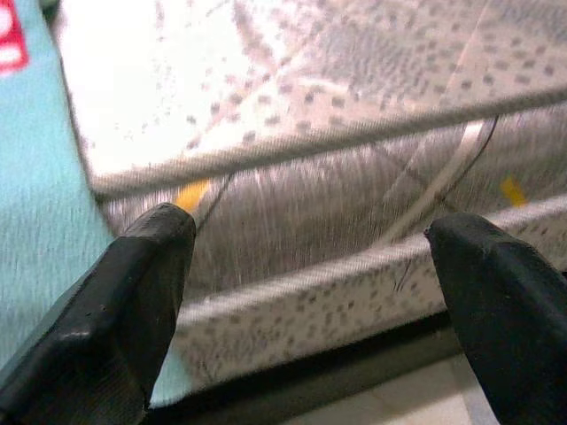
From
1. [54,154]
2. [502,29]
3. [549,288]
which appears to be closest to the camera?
[549,288]

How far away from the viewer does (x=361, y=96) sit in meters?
0.206

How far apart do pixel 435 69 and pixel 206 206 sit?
168 mm

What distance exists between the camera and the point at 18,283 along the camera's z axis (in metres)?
0.138

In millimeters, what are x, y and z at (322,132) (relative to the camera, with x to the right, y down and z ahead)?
(19, -40, 185)

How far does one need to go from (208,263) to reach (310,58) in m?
0.151

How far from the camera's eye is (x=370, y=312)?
0.870 feet

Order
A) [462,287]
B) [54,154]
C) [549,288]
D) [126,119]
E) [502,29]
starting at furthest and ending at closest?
[502,29] → [126,119] → [54,154] → [462,287] → [549,288]

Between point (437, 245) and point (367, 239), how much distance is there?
3.91 inches

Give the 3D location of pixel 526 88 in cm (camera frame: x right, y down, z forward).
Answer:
(14.2, -7.1, 21.0)

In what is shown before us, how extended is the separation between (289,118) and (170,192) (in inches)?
3.00

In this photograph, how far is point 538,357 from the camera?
60mm

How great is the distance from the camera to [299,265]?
192mm

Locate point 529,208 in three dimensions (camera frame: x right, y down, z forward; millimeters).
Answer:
(156, -1, 227)

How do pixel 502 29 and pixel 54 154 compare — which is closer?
pixel 54 154

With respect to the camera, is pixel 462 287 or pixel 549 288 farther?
pixel 462 287

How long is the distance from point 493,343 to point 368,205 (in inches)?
4.69

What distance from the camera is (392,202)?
192 millimetres

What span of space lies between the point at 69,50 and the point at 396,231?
0.245 meters

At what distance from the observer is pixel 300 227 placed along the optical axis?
18.1 cm

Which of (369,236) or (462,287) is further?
(369,236)

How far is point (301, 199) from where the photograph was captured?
175 millimetres

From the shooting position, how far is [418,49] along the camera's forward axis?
0.242 metres
